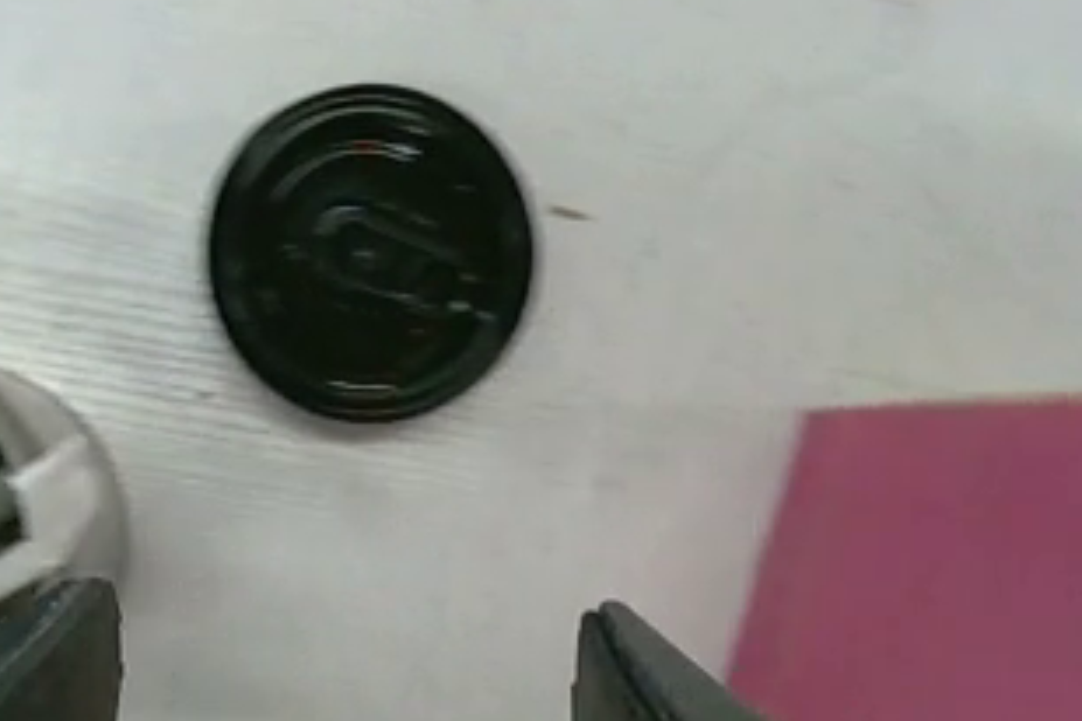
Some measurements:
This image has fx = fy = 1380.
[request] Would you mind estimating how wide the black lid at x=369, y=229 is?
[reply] Close to 8.6 cm.
